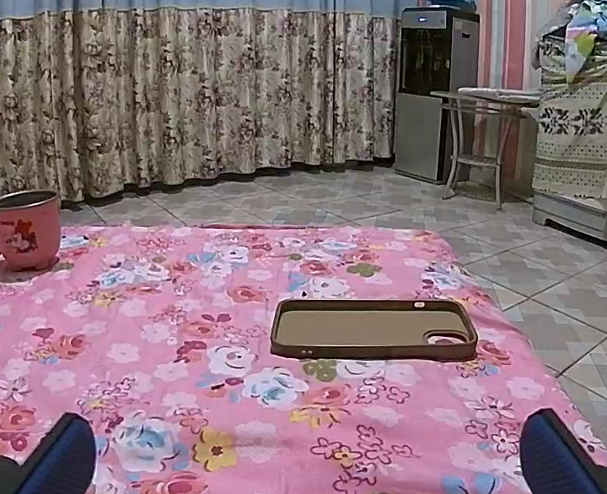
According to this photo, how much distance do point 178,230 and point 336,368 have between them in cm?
32.6

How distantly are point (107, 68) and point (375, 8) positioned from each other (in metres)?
1.636

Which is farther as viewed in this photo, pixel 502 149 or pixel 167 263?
pixel 502 149

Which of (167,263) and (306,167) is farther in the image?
(306,167)

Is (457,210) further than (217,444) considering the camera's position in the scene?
Yes

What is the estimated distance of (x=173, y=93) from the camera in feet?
8.212

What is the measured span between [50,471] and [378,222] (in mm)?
2149

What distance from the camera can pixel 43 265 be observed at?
0.494 metres

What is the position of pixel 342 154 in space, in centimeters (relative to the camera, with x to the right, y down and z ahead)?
(23.7, -55.6, 311.5)

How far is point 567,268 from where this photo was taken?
5.693ft

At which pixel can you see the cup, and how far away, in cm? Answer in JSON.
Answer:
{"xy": [21, 229], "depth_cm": 46.2}

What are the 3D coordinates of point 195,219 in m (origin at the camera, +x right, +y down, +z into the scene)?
(-0.464, -0.117, 2.201)

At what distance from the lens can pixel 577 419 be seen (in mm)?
279

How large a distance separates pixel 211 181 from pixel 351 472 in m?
2.685

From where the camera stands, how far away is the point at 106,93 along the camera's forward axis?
7.476 ft

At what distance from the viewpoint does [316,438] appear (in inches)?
10.11

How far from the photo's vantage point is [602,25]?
5.607 ft

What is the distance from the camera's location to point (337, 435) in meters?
0.261
